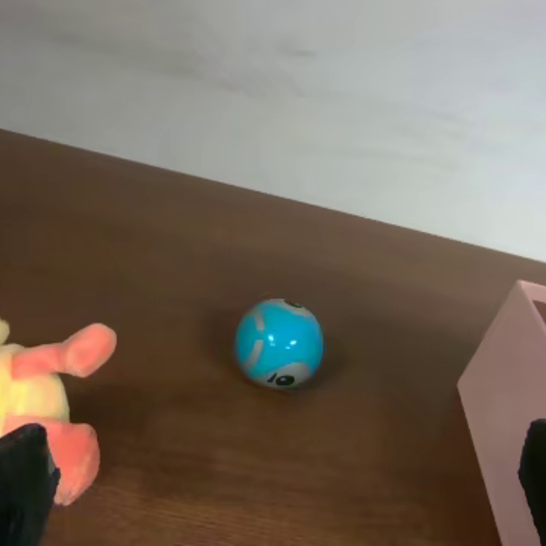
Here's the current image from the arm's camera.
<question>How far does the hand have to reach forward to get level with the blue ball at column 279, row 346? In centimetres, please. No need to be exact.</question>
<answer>In the pointing direction, the distance still to close between the jaws and the blue ball at column 279, row 346 is 19 centimeters.</answer>
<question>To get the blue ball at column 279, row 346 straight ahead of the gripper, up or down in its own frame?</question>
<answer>For pointing at the blue ball at column 279, row 346, the required vertical shift in gripper coordinates is down.</answer>
